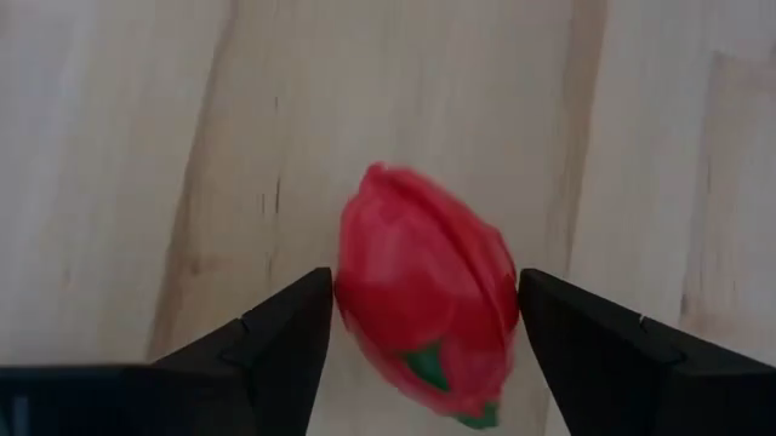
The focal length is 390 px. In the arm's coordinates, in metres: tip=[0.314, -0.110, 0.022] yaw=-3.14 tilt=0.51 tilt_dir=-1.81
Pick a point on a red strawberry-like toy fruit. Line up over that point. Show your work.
Red strawberry-like toy fruit: pixel (424, 309)
Going straight down, the gripper lands at: (427, 290)
Error right in the picture ~ -0.003 m
Error up in the picture ~ -0.004 m
Picture right, in the arm's axes = (cos(yaw), sin(yaw)) = (cos(-3.14), sin(-3.14)) = (-1.000, -0.002)
Picture up, in the arm's axes = (-sin(yaw), cos(yaw)) = (0.002, -1.000)
Move = error right * picture right + error up * picture up = -0.003 * (-1.000, -0.002) + (-0.004) * (0.002, -1.000) = (0.003, 0.004) m
New position = tip + move = (0.314, -0.110) + (0.003, 0.004) = (0.317, -0.106) m
Length of the move = sqrt(0.003**2 + 0.004**2) = 0.005 m
Lined up to begin with (within 0.02 m)? 0.005 < 0.02, so yes
